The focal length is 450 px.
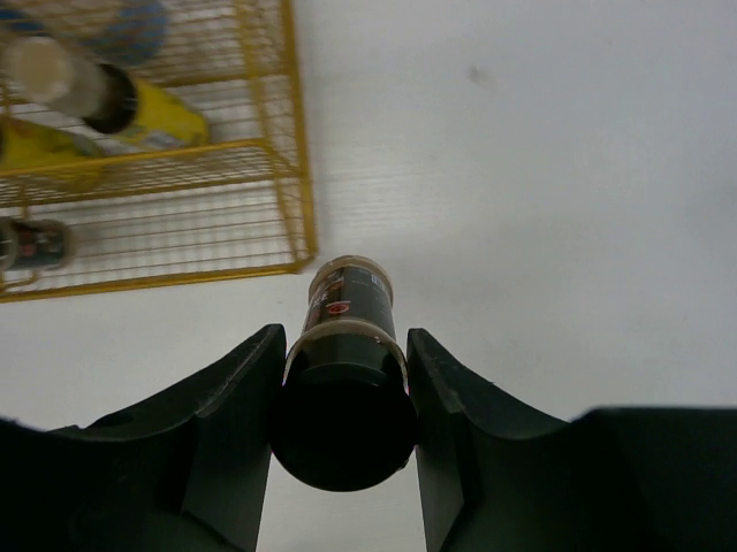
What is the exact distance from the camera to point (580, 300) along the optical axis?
38.7 centimetres

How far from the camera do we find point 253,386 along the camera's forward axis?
4.21 inches

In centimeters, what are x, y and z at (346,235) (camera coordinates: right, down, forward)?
(-1.5, -4.1, 38.4)

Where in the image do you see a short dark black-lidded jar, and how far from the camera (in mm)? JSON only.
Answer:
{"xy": [346, 374], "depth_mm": 110}

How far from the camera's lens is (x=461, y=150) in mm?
373

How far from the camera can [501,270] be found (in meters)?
0.385

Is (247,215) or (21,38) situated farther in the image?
(247,215)

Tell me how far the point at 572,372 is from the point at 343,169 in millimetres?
267

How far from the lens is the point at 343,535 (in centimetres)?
41.9

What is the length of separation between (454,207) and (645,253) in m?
0.169

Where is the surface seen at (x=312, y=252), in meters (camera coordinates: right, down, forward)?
(-0.043, -0.027, 0.383)

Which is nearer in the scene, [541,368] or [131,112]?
[131,112]

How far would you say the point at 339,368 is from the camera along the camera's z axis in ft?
0.364

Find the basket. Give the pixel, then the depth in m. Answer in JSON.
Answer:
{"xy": [294, 173], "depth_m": 0.371}

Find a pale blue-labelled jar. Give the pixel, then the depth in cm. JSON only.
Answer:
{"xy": [121, 23], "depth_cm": 26.9}

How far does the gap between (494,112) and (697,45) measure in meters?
0.169

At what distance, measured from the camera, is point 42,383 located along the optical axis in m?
0.407

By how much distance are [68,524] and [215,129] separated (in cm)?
37.0

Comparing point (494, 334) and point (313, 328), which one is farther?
point (494, 334)

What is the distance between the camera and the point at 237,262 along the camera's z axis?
1.277 feet
